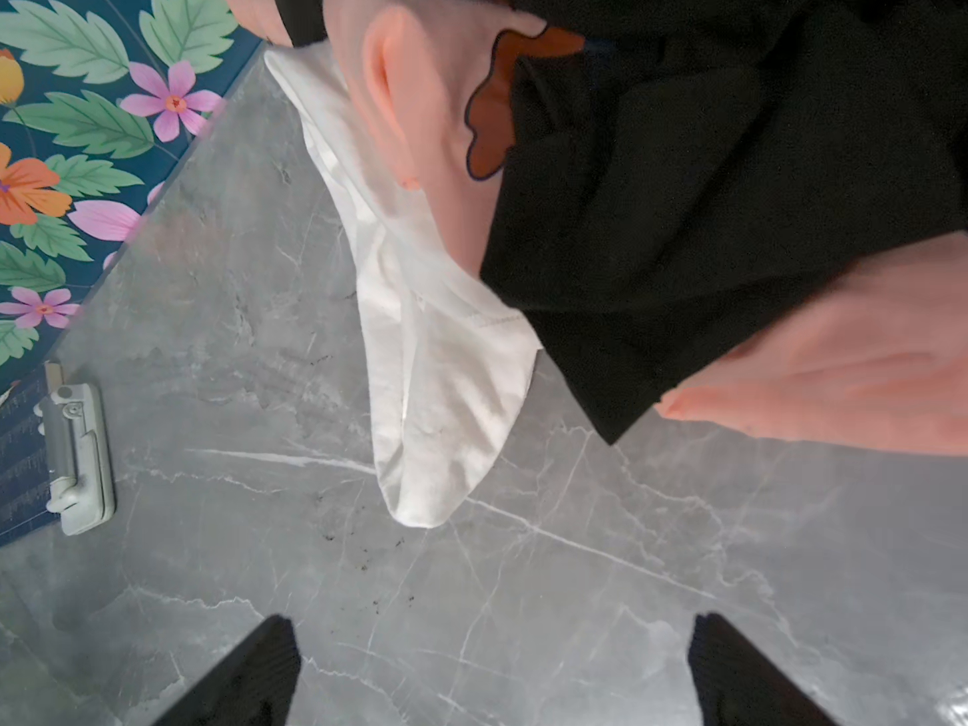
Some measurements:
> In this image, should the gripper shift left or right to widen the gap between itself and the black garment at [774, 137]?
left
> Tell me: right or left, which direction moves the gripper toward the cloth at [938, 354]?
right
> In the camera image, is the cloth at [938, 354] up or down from the black garment at [774, 137]?
down
> If the fingertips moved straight toward the white fabric at [450, 348] and could travel 6.7 centimetres, would they fall short of it? Answer yes or no.
yes
